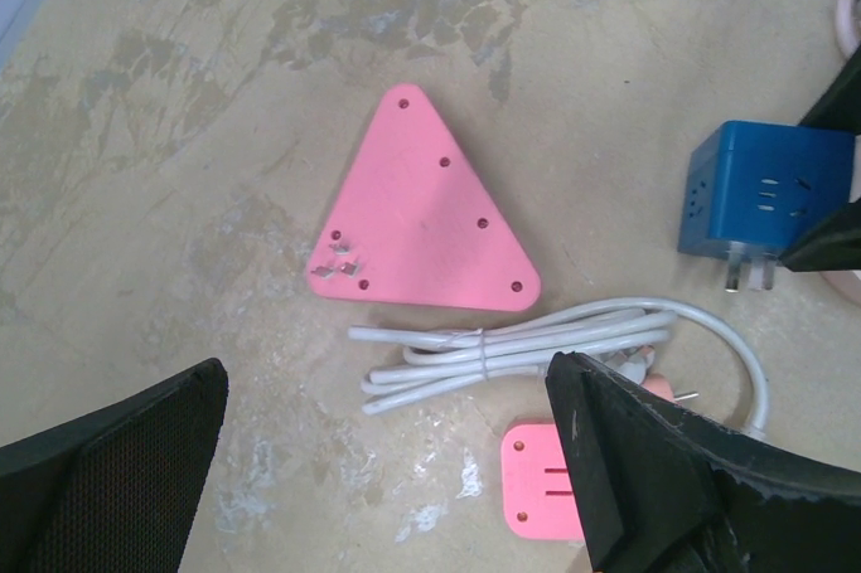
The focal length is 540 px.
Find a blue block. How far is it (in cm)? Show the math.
Location: (768, 183)
Edges: (759, 256), (774, 124)
Size in the image = √((774 - 759)² + (256 - 124)²) = 133 px
Real size ≈ 6.3 cm
Depth = focal length · real size / size in the image = 540 · 6.3 / 133 = 25.6 cm
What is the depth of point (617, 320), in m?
0.281
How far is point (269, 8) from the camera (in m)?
0.369
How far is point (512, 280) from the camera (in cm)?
29.8
